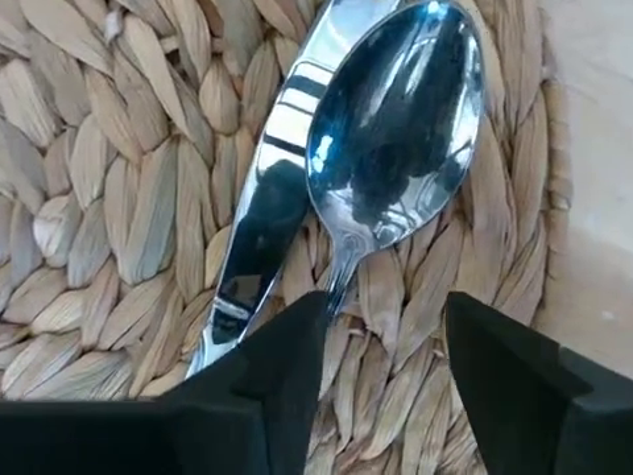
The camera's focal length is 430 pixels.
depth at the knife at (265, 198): 12 centimetres
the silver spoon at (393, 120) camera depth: 11 centimetres
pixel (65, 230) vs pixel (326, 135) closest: pixel (326, 135)
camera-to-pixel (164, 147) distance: 12 centimetres
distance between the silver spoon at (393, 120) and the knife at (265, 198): 4 centimetres
